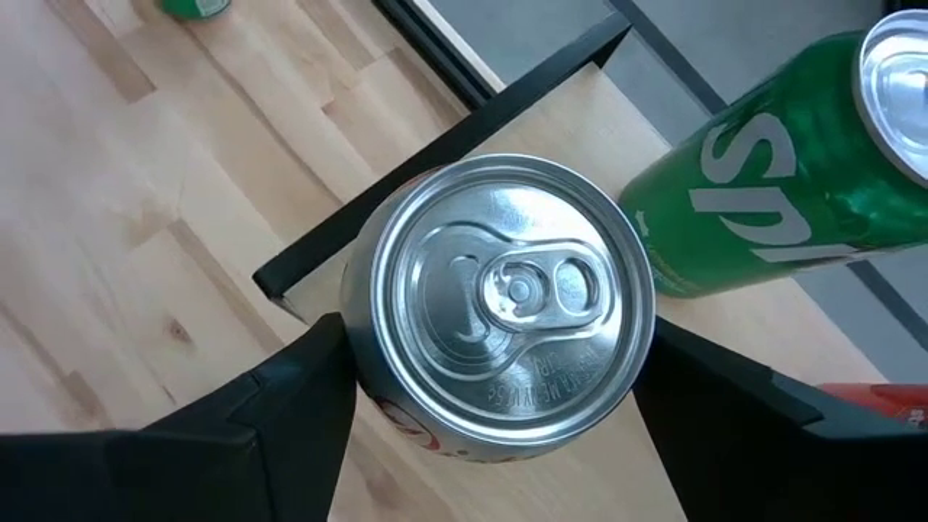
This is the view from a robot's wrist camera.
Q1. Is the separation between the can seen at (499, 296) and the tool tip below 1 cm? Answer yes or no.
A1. no

